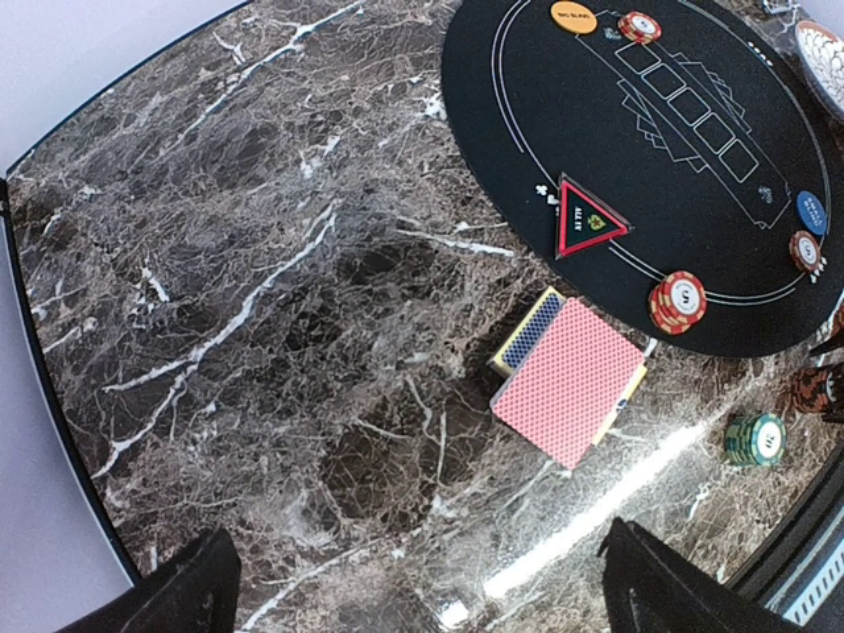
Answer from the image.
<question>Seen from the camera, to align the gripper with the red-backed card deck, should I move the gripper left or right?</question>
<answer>right</answer>
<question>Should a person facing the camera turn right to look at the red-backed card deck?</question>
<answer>no</answer>
